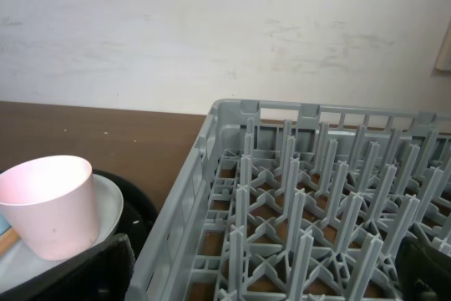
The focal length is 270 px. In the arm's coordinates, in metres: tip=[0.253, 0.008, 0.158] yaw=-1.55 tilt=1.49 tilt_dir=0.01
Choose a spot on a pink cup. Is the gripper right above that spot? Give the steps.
Pink cup: at (51, 205)
Spot straight below the gripper: below the image
Offset right in the image ≈ -0.178 m
Offset up in the image ≈ 0.113 m
Image right, in the arm's axes = (cos(yaw), sin(yaw)) = (cos(-1.55), sin(-1.55)) = (0.021, -1.000)
Image up, in the arm's axes = (-sin(yaw), cos(yaw)) = (1.000, 0.021)
Move = offset right × image right + offset up × image up = -0.178 × (0.021, -1.000) + 0.113 × (1.000, 0.021) = (0.109, 0.180) m
Goal = tip + move = (0.253, 0.008) + (0.109, 0.180) = (0.362, 0.188) m
Distance to move = √(0.109² + 0.180²) = 0.210 m
Lined up (within 0.02 m)? 0.210 ≥ 0.02, so no
